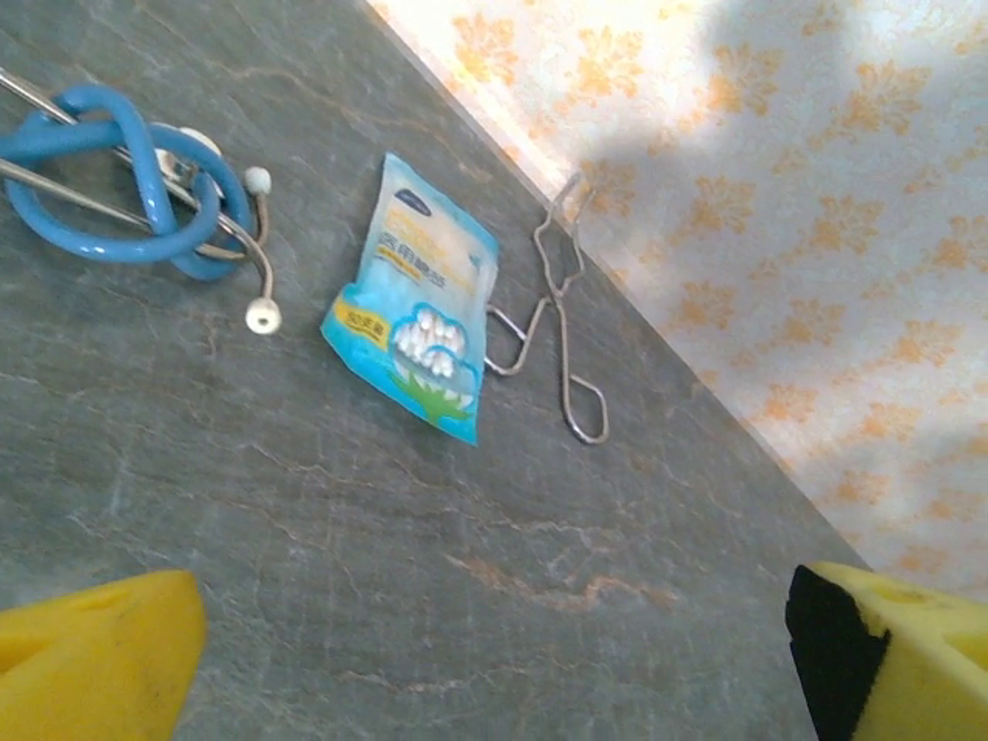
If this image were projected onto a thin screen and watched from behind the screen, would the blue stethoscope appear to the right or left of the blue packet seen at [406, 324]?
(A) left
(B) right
B
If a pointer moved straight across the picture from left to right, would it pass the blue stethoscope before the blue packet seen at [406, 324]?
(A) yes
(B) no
A
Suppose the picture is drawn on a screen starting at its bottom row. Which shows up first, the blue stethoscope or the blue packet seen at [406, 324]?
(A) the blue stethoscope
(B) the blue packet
B
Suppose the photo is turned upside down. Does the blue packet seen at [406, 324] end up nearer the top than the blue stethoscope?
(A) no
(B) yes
B
